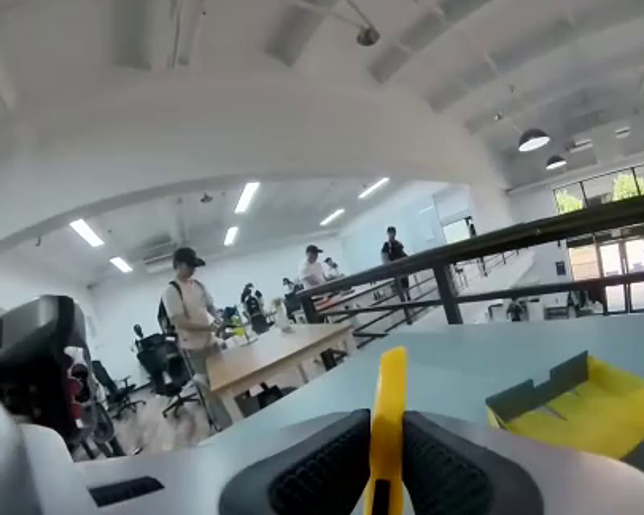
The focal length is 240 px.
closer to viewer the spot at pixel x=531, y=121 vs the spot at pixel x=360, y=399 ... spot at pixel x=360, y=399
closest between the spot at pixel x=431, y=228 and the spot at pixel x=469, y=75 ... spot at pixel x=469, y=75
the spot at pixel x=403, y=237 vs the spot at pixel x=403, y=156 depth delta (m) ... 2.07
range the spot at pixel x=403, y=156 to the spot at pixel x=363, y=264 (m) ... 2.94
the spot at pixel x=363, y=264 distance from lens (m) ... 5.74
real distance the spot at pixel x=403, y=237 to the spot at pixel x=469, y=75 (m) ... 3.57
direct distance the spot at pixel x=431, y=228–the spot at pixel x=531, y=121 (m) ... 3.48
